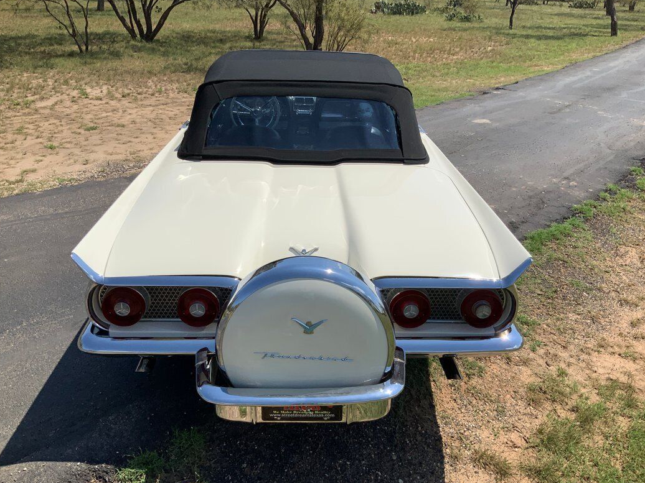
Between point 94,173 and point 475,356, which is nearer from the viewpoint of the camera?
point 475,356

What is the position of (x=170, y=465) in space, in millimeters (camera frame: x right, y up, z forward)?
(-779, -1155, 2448)

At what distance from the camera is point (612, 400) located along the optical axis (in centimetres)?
297

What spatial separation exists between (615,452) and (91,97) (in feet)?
42.9

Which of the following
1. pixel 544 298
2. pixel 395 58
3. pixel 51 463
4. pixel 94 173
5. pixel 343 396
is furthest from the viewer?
pixel 395 58

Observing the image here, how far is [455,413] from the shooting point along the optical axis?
2851mm

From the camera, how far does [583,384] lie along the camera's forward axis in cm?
310

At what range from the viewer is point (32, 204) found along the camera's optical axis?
219 inches

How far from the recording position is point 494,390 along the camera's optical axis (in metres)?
3.03

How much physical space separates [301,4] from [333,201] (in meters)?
16.4

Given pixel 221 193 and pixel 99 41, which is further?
pixel 99 41

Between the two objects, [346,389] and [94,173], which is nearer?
[346,389]

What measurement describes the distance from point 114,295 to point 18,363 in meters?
1.48

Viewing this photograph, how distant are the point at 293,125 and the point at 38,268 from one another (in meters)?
2.67

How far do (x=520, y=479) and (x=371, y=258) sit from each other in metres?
1.41

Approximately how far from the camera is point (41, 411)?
9.17 ft

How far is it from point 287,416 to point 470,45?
80.4 feet

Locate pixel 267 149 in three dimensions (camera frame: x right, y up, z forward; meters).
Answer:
(-0.39, 0.64, 3.32)

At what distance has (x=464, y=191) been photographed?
3.08 m

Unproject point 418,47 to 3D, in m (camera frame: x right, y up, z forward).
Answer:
(4.42, 8.99, 21.97)

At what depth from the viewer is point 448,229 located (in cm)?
255

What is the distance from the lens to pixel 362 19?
54.5 ft

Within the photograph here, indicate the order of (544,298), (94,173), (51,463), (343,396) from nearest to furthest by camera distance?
(343,396)
(51,463)
(544,298)
(94,173)
